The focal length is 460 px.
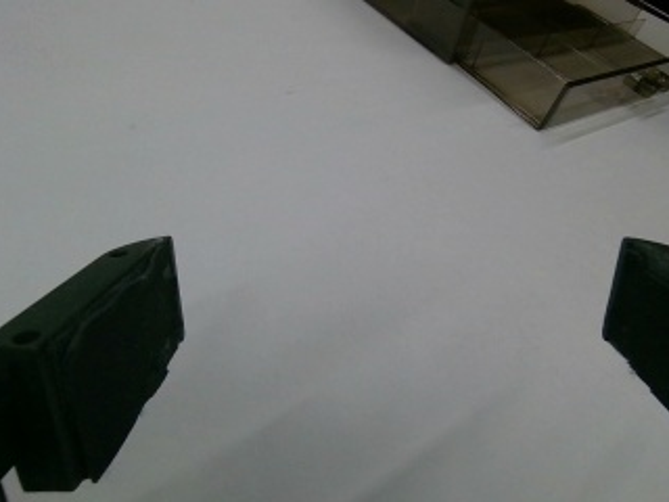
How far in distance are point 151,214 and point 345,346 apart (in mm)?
85

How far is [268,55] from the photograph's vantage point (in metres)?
0.259

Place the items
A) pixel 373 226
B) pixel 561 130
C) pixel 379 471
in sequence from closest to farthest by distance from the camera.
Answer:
1. pixel 379 471
2. pixel 373 226
3. pixel 561 130

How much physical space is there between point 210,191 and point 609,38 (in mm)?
387

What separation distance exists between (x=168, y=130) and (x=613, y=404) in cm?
20.2

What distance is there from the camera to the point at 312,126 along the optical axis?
0.221 metres

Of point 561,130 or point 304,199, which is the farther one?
point 561,130

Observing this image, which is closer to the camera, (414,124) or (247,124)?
(247,124)

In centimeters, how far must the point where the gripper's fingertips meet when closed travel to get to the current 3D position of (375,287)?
5.3

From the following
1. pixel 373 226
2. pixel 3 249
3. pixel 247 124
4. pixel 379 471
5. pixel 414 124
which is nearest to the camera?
pixel 379 471

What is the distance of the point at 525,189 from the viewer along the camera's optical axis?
217 millimetres

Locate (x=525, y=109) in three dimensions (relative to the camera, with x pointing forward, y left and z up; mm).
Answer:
(262, -114, 84)

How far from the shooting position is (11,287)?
14.0cm

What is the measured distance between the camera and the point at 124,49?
0.781 feet

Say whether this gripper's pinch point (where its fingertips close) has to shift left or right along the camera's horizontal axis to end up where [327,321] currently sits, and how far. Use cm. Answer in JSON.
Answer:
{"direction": "left", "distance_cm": 1.9}

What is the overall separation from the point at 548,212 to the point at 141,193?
0.177 m

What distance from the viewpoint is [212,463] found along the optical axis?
11.7cm

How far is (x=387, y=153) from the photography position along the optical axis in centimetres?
21.7

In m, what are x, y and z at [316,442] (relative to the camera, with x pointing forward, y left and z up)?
(0.124, 0.005, -0.052)

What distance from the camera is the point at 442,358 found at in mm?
147

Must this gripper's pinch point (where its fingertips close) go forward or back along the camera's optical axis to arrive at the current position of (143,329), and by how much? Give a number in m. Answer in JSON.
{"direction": "back", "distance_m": 0.034}

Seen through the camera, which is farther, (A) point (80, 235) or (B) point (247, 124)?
(B) point (247, 124)

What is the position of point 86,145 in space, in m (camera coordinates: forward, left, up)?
(0.186, 0.098, 0.042)

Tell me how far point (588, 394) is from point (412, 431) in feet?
0.213

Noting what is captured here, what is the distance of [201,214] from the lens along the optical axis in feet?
0.564

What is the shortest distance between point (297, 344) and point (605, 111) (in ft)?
0.891

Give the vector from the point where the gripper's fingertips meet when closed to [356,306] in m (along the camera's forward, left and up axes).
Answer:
(0.045, 0.009, -0.017)
